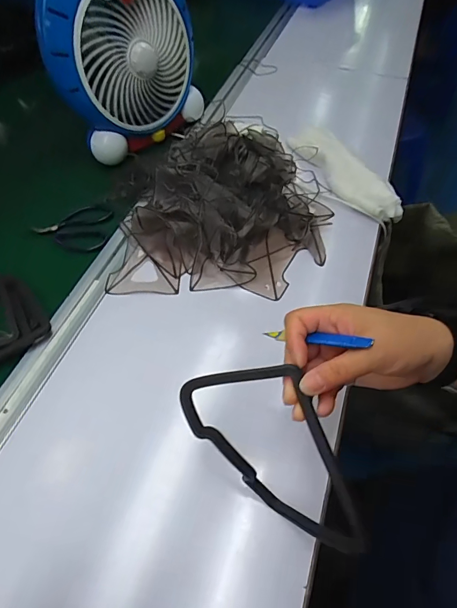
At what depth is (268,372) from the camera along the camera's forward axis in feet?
1.031

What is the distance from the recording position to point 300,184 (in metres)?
0.610

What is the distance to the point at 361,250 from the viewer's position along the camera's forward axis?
0.575m

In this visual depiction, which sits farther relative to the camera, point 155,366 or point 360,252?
point 360,252

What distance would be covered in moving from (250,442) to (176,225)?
284 millimetres

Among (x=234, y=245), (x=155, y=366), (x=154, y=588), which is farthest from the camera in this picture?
(x=234, y=245)

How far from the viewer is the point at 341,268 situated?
0.597 metres

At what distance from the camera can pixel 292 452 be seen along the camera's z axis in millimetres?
374

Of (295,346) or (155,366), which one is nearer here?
(295,346)

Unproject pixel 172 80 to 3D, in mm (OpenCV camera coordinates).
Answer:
(-81, -335, 641)

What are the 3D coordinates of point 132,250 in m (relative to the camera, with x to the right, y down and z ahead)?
(-0.122, -0.067, 0.534)

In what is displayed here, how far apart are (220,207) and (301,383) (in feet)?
1.021

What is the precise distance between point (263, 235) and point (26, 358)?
1.020 feet

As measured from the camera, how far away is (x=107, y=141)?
629 millimetres

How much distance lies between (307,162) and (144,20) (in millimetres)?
284

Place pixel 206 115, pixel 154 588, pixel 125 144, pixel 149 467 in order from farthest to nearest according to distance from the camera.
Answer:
pixel 206 115 > pixel 125 144 > pixel 149 467 > pixel 154 588

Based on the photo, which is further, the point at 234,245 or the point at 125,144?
the point at 125,144

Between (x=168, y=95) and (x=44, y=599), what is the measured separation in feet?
2.126

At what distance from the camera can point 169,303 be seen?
1.573 ft

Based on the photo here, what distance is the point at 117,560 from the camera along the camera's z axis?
32.0 centimetres

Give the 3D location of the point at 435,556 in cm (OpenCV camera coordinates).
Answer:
(18.3, 22.3, 32.6)

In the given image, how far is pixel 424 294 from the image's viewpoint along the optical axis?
103.9cm

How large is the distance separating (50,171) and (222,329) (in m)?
0.558
